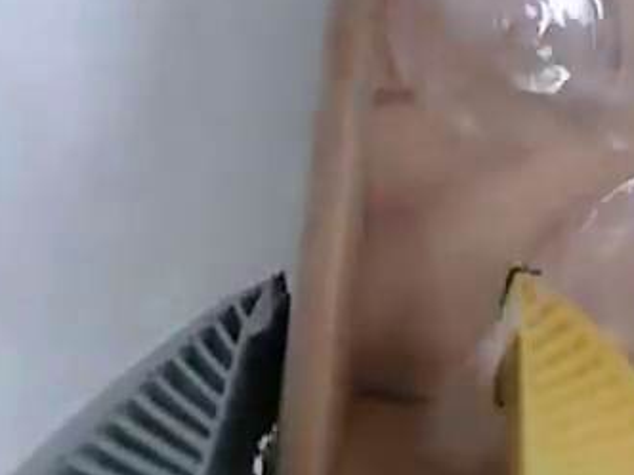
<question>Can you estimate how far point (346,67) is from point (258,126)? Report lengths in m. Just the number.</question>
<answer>0.030</answer>
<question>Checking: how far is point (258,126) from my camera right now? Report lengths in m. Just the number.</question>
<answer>0.146</answer>
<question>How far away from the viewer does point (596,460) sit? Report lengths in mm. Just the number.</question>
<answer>95</answer>
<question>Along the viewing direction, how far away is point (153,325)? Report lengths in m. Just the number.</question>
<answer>0.150</answer>
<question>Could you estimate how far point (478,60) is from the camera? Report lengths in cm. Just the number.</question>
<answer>13.7</answer>
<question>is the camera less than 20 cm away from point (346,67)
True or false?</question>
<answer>True.</answer>
